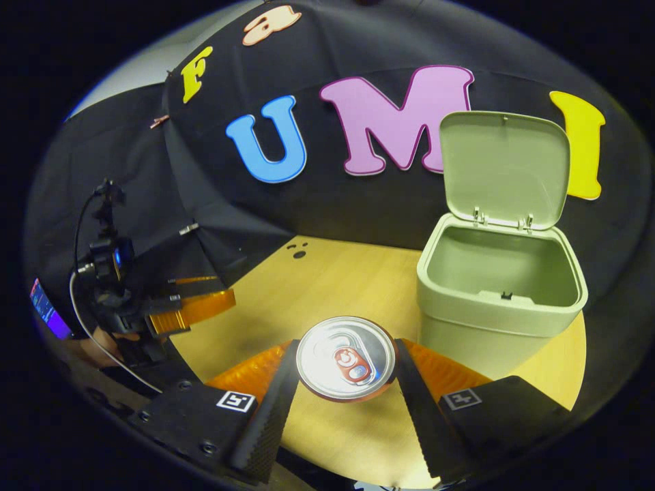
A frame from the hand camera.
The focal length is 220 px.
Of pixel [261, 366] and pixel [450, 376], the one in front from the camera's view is pixel [450, 376].
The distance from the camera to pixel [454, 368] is eight centimetres.
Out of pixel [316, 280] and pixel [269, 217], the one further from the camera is pixel [269, 217].
